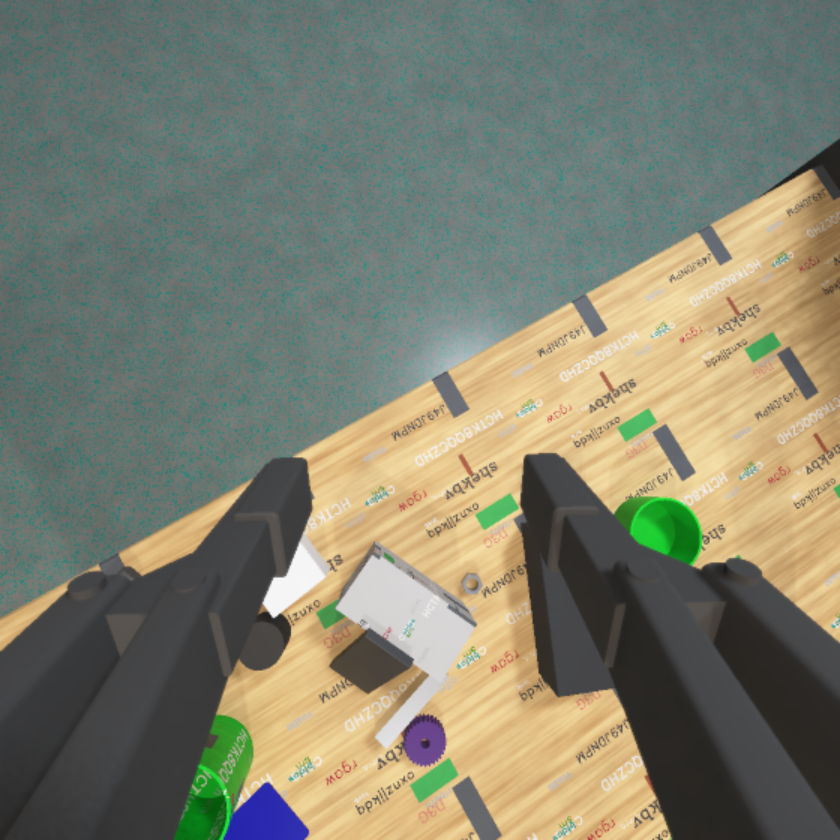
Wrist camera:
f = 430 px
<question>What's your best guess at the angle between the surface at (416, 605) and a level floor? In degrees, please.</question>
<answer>Around 0°.</answer>
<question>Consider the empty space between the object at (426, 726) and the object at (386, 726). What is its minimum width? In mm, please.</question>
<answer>Around 6 mm.</answer>
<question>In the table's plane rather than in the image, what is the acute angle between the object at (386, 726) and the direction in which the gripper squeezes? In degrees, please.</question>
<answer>Around 44°.</answer>
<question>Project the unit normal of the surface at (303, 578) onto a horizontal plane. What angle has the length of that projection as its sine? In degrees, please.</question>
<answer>Around 0°.</answer>
